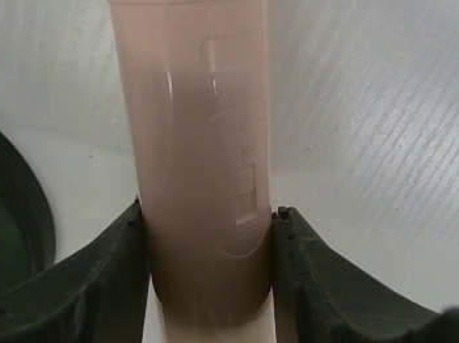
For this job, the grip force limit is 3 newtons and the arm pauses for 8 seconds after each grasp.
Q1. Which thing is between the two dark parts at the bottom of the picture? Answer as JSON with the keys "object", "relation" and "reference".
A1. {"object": "pinkish-beige rounded object", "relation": "between", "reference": "black gripper fingers"}

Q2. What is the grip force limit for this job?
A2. The grip force limit is 3 newtons.

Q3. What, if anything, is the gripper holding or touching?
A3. The gripper is touching a long, smooth, pinkish-beige object with raised markings.

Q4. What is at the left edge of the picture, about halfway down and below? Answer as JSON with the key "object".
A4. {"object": "dark round object, only partly in view"}

